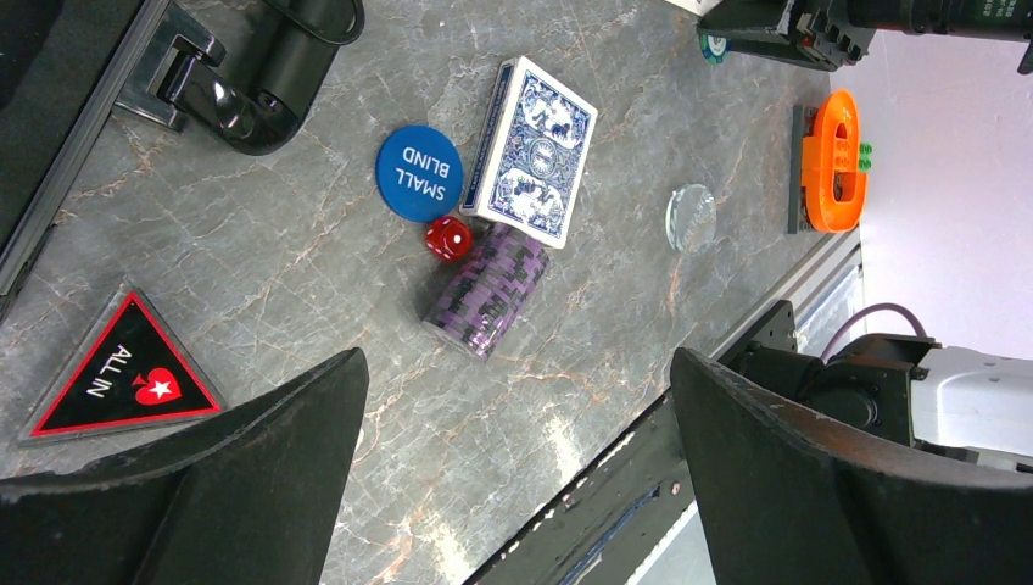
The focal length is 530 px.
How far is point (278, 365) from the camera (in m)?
0.238
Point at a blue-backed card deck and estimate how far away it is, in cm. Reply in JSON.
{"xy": [540, 122], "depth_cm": 29.5}
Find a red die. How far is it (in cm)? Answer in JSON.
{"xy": [450, 237], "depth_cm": 27.1}
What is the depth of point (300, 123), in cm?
22.1
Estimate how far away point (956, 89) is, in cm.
51.6
